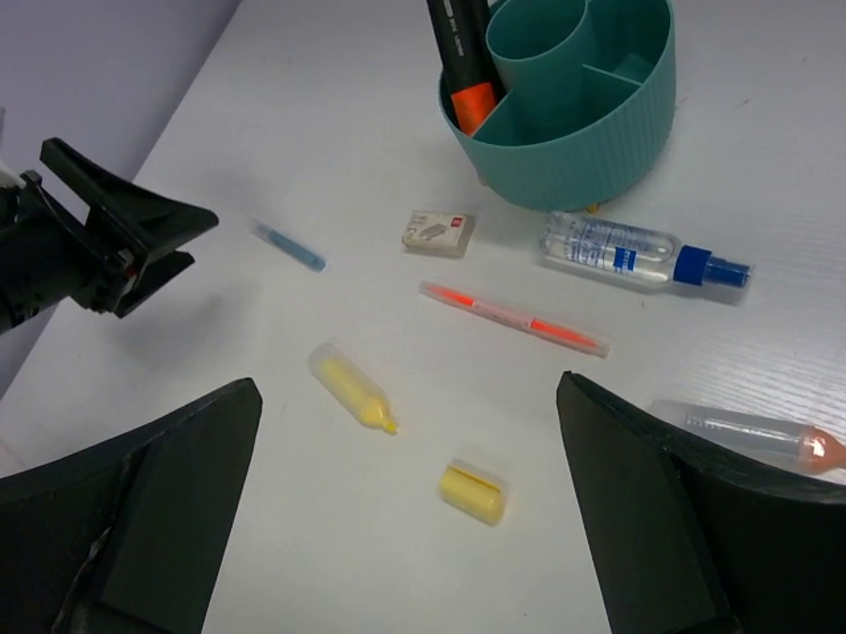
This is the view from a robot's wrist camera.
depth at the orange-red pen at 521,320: 36 cm.
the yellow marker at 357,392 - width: 3 cm.
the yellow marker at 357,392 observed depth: 39 cm.
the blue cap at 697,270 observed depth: 31 cm.
